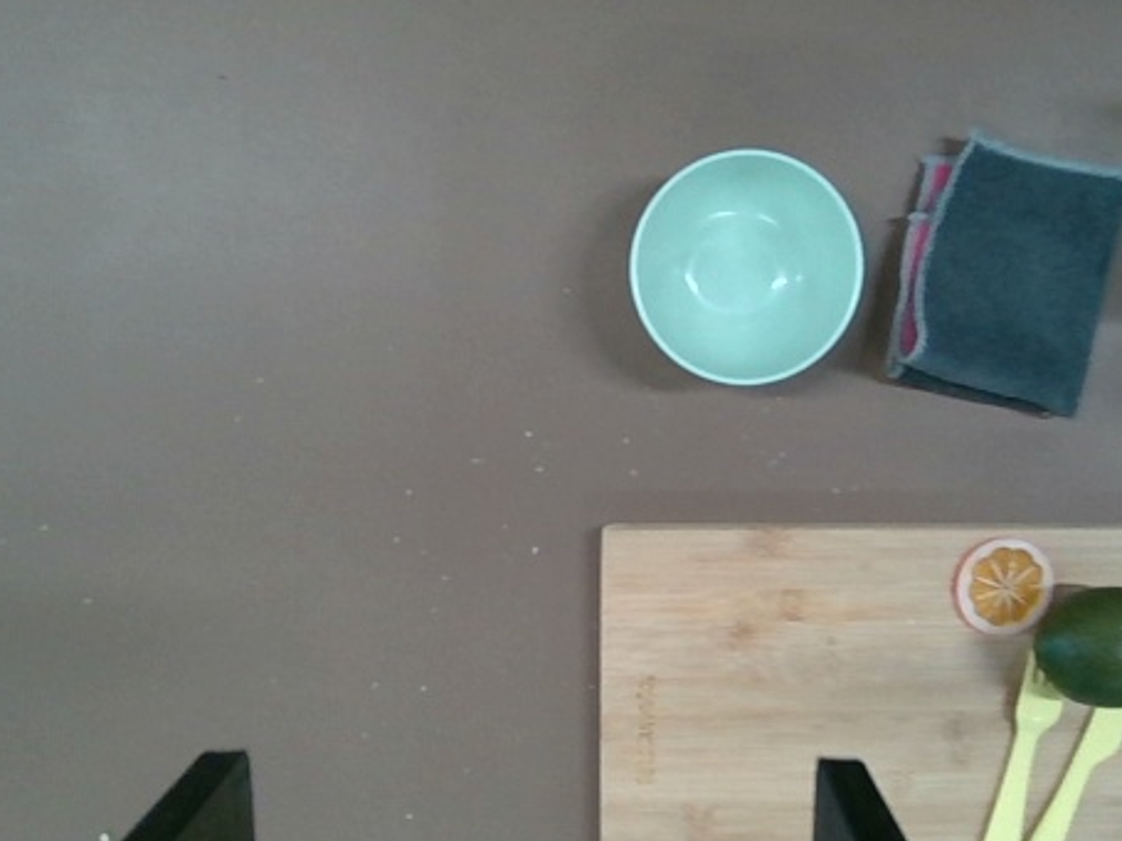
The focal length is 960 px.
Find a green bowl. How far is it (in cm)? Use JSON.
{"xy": [750, 242], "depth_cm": 52.8}
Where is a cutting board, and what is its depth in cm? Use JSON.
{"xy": [765, 649], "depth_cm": 55.9}
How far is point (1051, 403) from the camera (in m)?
0.535
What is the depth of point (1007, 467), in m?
0.561
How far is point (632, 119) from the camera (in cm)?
53.6
